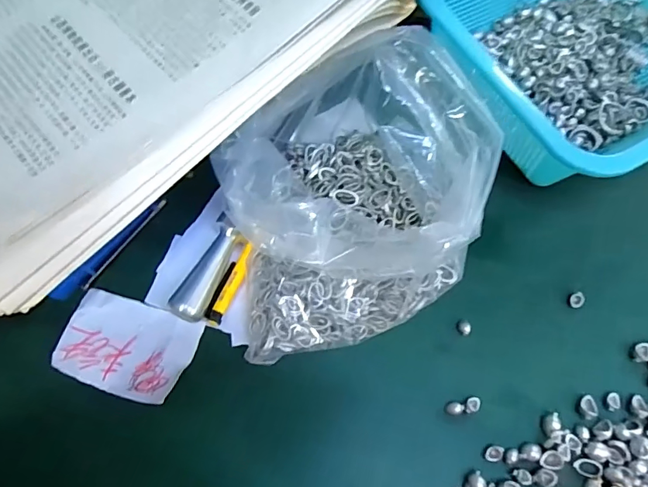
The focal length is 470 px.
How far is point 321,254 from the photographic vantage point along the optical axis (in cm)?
27.6

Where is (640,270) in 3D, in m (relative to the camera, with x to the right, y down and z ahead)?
(0.221, 0.019, 0.326)

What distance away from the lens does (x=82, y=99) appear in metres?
0.217

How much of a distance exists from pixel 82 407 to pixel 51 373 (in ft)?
0.092

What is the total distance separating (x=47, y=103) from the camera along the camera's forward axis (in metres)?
0.214

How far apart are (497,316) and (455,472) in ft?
0.323

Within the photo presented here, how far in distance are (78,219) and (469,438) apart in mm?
240

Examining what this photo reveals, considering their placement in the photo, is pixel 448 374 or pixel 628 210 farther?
pixel 628 210

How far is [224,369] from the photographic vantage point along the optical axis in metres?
0.284

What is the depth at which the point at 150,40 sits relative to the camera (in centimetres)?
23.0

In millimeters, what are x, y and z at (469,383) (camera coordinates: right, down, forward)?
(89, 86, 286)

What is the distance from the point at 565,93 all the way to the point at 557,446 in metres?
0.252

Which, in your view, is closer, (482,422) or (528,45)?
(482,422)

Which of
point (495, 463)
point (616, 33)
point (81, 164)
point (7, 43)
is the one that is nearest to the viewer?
point (81, 164)

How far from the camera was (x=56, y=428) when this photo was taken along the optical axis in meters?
0.260

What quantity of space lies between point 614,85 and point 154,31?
0.344 meters

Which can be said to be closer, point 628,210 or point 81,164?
point 81,164

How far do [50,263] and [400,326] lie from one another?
0.198 m

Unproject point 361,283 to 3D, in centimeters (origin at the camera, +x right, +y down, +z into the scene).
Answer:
(2.3, 2.5, 28.6)

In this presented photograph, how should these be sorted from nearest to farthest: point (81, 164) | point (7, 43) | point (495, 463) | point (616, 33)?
point (81, 164) → point (7, 43) → point (495, 463) → point (616, 33)

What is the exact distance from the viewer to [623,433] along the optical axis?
274mm

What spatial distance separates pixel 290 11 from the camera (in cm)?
23.0

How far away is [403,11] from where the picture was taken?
27.8 centimetres
